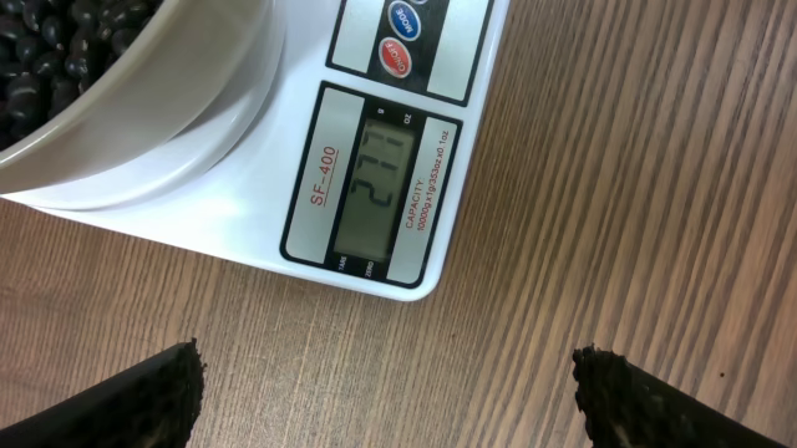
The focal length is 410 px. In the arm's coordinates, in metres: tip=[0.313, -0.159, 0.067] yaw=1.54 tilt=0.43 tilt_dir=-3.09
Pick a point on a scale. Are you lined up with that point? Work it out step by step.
Scale: pixel (438, 269)
Going straight down, the gripper lands at: (402, 307)
Gap right in the image ≈ 0.014 m
Gap up in the image ≈ 0.015 m
Image right, in the arm's axes = (cos(yaw), sin(yaw)) = (cos(1.54), sin(1.54)) = (0.031, 1.000)
Image up, in the arm's axes = (-sin(yaw), cos(yaw)) = (-1.000, 0.031)
Move = gap right × image right + gap up × image up = 0.014 × (0.031, 1.000) + 0.015 × (-1.000, 0.031) = (-0.015, 0.014) m
Goal = tip + move = (0.313, -0.159) + (-0.015, 0.014) = (0.298, -0.145) m
Length of the move = √((-0.015)² + 0.014²) = 0.021 m
Lined up (within 0.02 m)? 0.021 ≥ 0.02, so no
